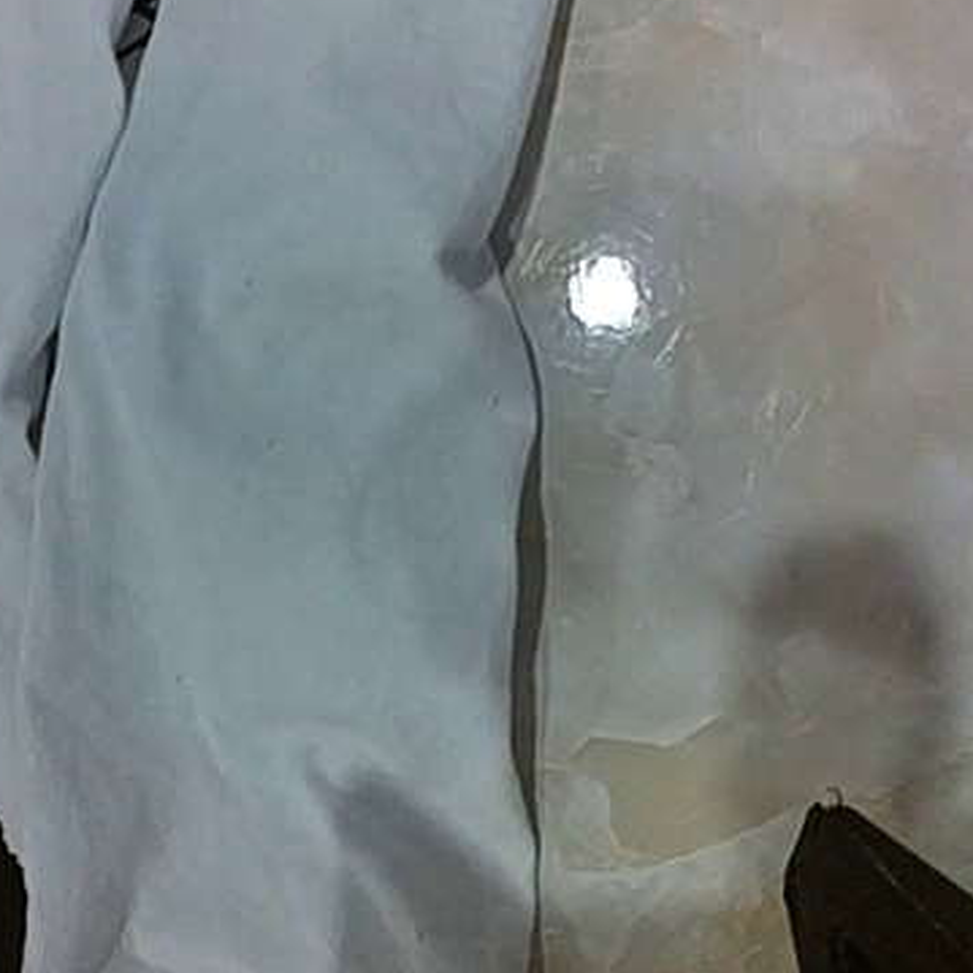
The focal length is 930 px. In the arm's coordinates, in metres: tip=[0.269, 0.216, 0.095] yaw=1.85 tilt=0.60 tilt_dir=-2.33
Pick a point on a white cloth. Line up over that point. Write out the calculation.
White cloth: at (196, 643)
Spot straight below the gripper: (552, 705)
Gap right in the picture ≈ -0.078 m
Gap up in the picture ≈ 0.010 m
Picture right, in the arm's axes = (cos(yaw), sin(yaw)) = (cos(1.85), sin(1.85)) = (-0.276, 0.961)
Picture up, in the arm's axes = (-sin(yaw), cos(yaw)) = (-0.961, -0.276)
Move = gap right * picture right + gap up * picture up = -0.078 * (-0.276, 0.961) + 0.010 * (-0.961, -0.276) = (0.012, -0.078) m
New position = tip + move = (0.269, 0.216) + (0.012, -0.078) = (0.281, 0.138) m
Distance to move = sqrt(0.012^2 + (-0.078)^2) = 0.079 m
Lined up before the move (within 0.02 m)? 0.079 >= 0.02, so no
